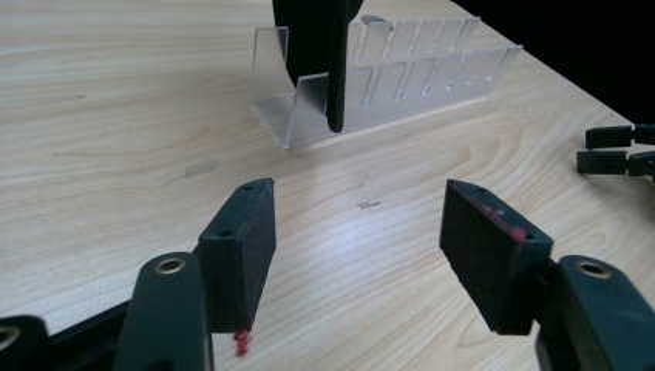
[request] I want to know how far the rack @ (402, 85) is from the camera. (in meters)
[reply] ~0.29 m
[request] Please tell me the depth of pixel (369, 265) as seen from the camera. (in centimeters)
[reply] ~22 cm
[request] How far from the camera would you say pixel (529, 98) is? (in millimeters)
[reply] ~442 mm
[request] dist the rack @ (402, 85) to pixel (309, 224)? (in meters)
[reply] ~0.15 m
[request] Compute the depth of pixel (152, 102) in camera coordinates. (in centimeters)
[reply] ~27 cm
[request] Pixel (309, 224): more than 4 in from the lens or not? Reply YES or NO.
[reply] YES
